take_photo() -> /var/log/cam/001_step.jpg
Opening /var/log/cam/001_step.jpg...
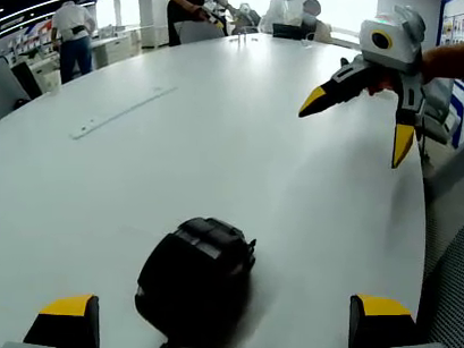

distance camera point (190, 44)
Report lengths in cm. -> 120.0
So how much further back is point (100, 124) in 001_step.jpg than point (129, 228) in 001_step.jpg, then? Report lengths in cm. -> 20.0
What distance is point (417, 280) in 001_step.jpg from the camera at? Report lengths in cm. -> 18.1
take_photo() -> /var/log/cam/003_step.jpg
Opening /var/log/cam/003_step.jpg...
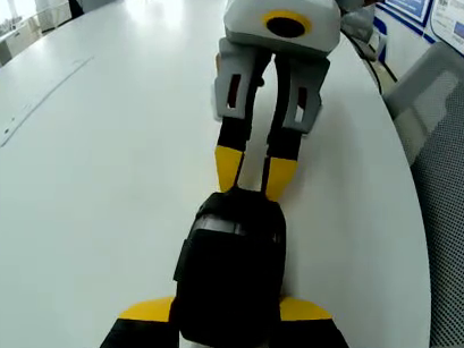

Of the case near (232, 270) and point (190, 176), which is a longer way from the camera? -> point (190, 176)
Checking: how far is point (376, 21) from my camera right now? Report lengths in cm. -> 216.2
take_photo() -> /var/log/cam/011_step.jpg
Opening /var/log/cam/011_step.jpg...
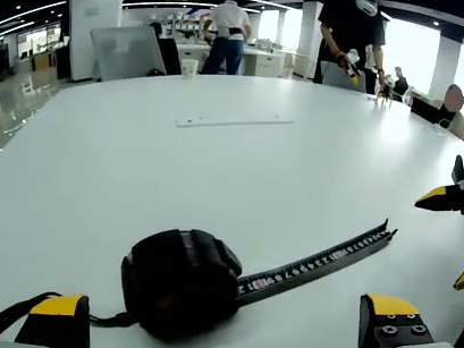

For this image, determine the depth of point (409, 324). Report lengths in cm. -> 6.2
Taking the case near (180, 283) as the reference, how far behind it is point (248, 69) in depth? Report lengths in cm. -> 322.4
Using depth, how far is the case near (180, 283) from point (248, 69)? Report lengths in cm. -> 362.3
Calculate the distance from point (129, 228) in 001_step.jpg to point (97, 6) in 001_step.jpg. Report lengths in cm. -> 671.0
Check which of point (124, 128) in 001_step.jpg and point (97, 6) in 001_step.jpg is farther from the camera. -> point (97, 6) in 001_step.jpg
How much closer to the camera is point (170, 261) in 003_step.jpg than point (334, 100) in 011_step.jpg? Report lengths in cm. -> 79.6
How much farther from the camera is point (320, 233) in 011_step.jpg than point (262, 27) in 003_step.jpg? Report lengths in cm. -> 15.4
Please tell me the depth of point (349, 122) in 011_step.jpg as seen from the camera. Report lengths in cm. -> 71.6
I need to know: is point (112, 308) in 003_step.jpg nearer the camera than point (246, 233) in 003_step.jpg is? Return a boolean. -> False
